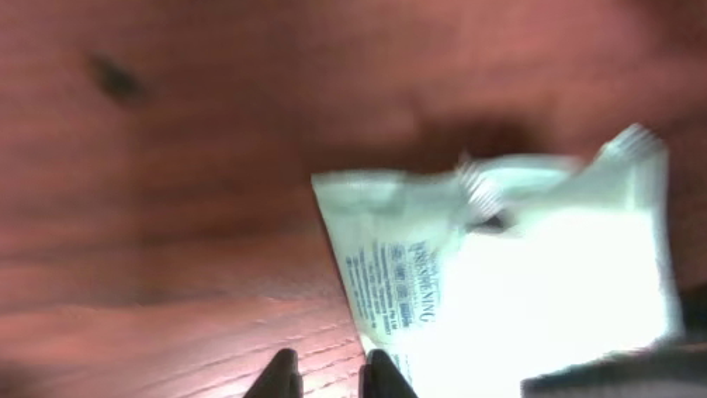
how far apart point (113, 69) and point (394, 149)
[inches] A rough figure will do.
3in
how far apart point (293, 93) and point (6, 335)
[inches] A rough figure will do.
4in
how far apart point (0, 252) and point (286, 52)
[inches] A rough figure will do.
4in
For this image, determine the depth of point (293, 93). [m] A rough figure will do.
Around 0.14m.
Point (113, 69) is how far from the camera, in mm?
It's about 125mm away.
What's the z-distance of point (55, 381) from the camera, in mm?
Looks like 121mm.
